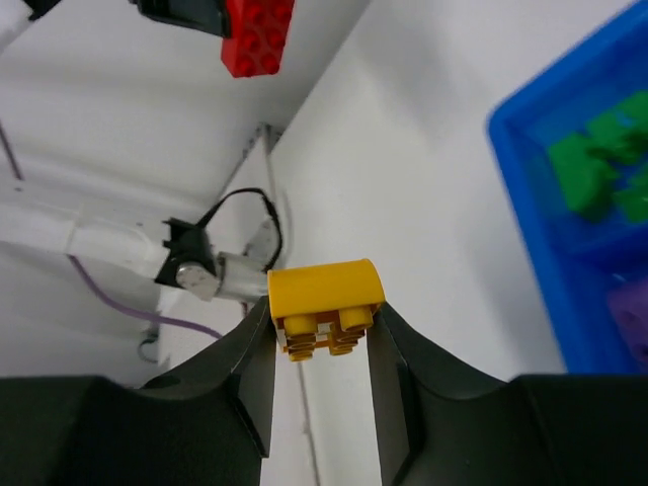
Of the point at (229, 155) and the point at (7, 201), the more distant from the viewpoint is the point at (229, 155).
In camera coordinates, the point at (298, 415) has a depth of four hundred sixty-two millimetres.
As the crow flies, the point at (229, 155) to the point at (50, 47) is three hundred thirty-eight millimetres.
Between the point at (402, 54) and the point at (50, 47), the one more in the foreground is the point at (402, 54).
